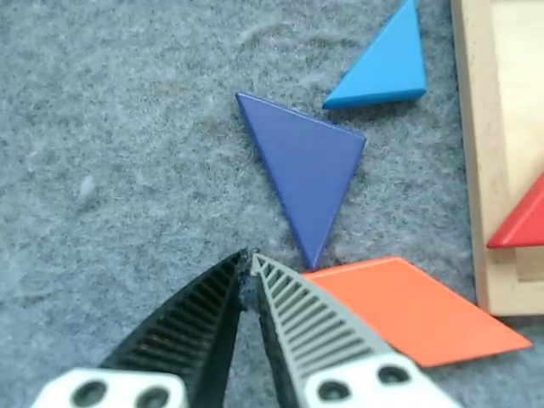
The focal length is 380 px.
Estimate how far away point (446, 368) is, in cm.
12.8
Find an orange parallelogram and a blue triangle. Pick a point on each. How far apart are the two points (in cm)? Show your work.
Orange parallelogram: at (418, 314), depth ~ 11.9 cm
Blue triangle: at (388, 74), depth ~ 12.7 cm
Offset across the image ~ 7.7 cm
Depth offset = 12.7 - 11.9 = 0.8 cm
Total distance = sqrt(offset across the image**2 + depth offset**2) = sqrt(7.7**2 + 0.8**2) = 7.7 cm
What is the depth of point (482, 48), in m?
0.12
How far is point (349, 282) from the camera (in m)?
0.12
